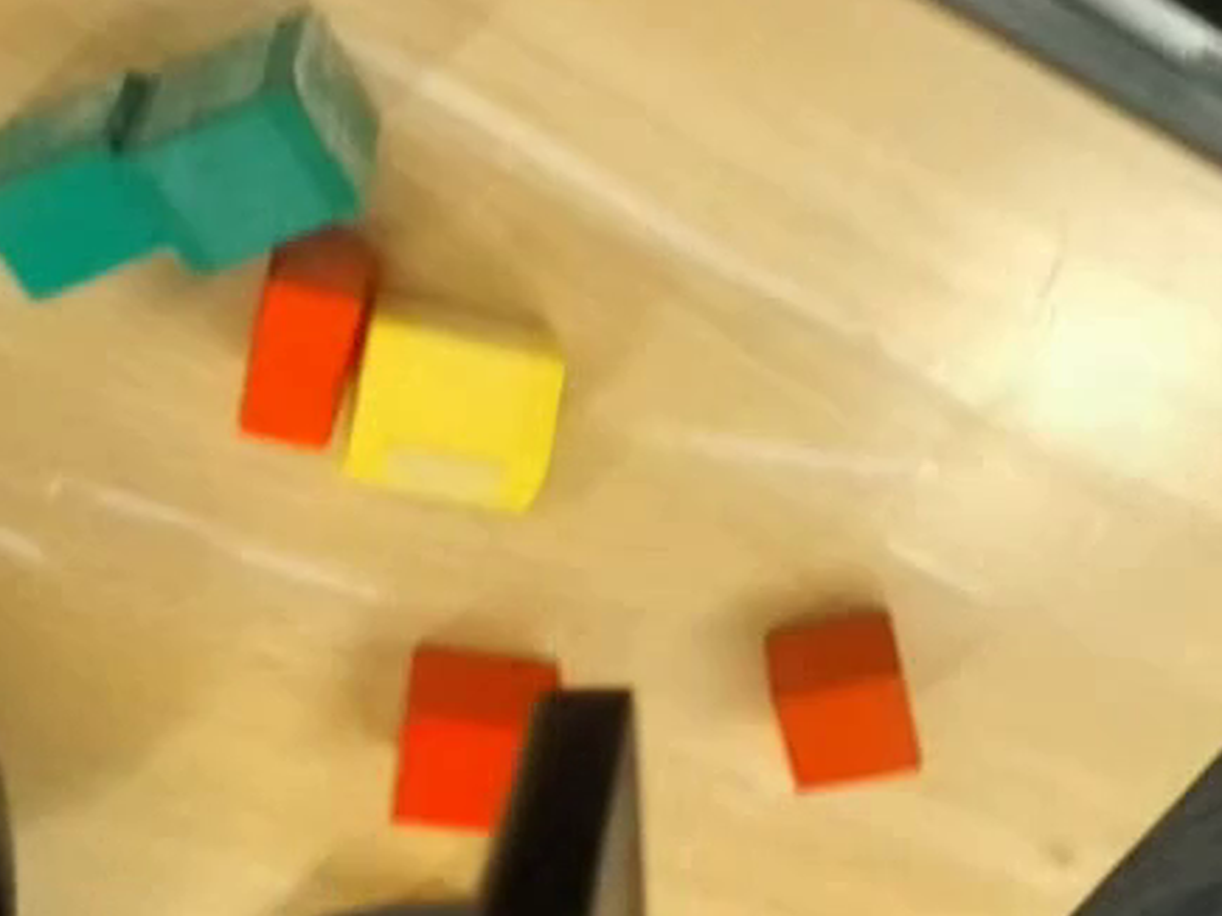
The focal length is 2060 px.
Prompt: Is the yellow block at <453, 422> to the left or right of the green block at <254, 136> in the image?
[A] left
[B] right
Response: [B]

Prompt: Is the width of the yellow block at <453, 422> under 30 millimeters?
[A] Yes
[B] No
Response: [B]

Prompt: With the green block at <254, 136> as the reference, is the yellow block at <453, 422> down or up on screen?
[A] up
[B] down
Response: [B]

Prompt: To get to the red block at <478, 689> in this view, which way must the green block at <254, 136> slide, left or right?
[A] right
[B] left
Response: [A]

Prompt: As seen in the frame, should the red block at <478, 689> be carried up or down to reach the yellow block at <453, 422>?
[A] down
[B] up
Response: [B]

